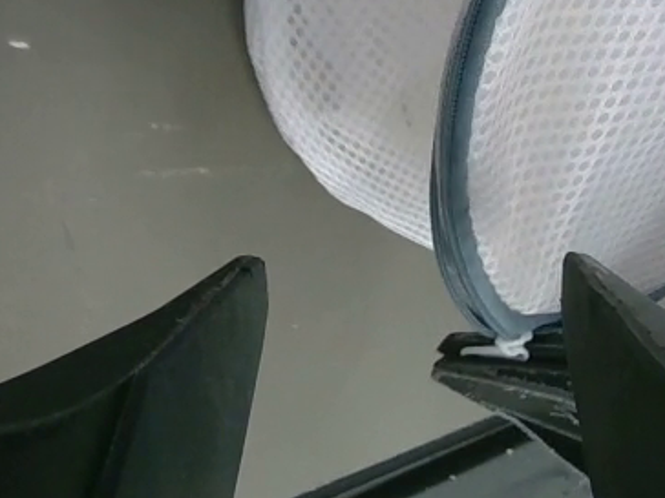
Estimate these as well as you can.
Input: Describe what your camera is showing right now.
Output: A white mesh bag with a grey zip lies on a plain grey surface, with dark gripper fingers at the lower left and right and another black gripper-like part by the zip pull.
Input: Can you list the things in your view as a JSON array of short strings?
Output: ["white mesh bag", "grey zip", "white zip pull", "black gripper fingers", "grey surface"]
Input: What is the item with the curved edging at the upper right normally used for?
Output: It looks like a laundry bag, which is normally used to protect clothes in the wash.
Input: Is the grey zip at (464, 66) still farther away than 2in along the line the tool tip is pointing? True or false?
Output: false
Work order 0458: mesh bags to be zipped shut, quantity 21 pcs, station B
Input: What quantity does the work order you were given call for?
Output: 21 pcs
